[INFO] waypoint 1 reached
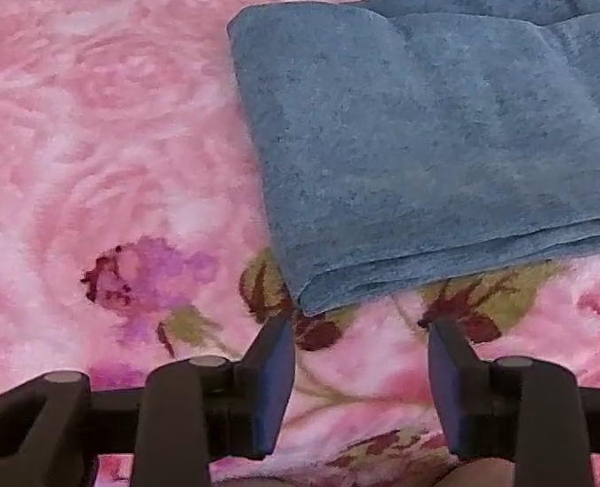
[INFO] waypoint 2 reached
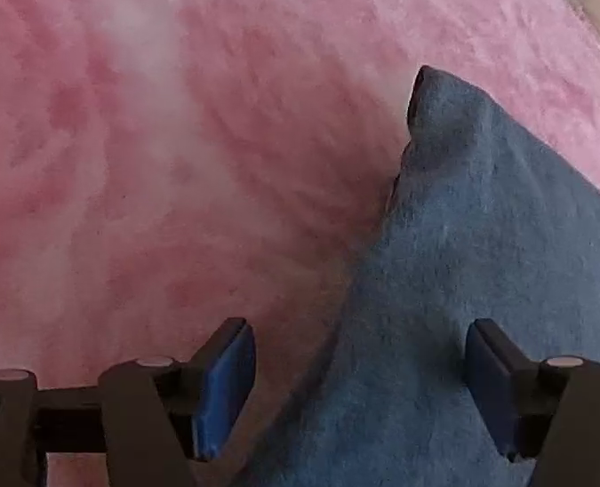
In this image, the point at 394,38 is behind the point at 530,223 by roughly 128 mm.
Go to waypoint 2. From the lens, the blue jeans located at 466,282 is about 187 mm away.
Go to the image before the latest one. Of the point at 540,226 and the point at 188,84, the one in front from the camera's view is the point at 540,226.
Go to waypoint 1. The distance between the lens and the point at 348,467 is 292 mm.
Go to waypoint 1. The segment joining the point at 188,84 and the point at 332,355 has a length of 207 mm.
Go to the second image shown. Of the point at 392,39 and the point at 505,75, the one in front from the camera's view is the point at 392,39.
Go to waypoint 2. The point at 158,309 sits 184 mm from the camera.
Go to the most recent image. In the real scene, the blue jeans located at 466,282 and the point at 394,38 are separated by 204 mm, point to point.
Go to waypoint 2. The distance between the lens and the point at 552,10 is 592 mm.
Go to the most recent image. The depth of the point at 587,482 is 69 mm.
